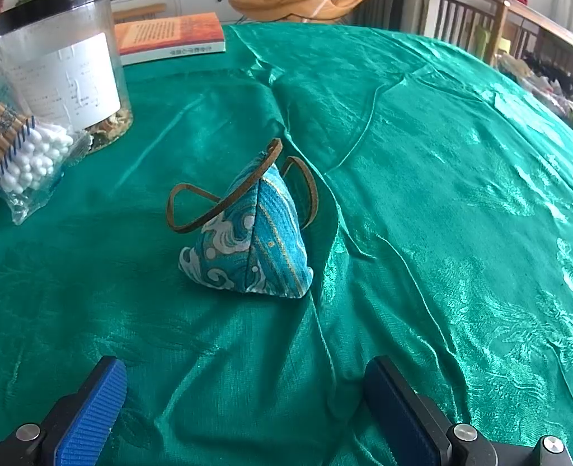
[INFO] foreground pick, pixel x=189, y=334 vs pixel x=20, y=434: Pixel x=20, y=434
[INFO] foreground pick, pixel x=52, y=186 vs pixel x=291, y=208: Pixel x=291, y=208
[INFO] foreground pick, pixel x=244, y=101 vs pixel x=273, y=204: Pixel x=273, y=204
[INFO] Euclidean distance pixel x=52, y=186 to pixel x=291, y=208: 6.1 inches
[INFO] viewer distance to pixel x=513, y=154: 10.2 inches
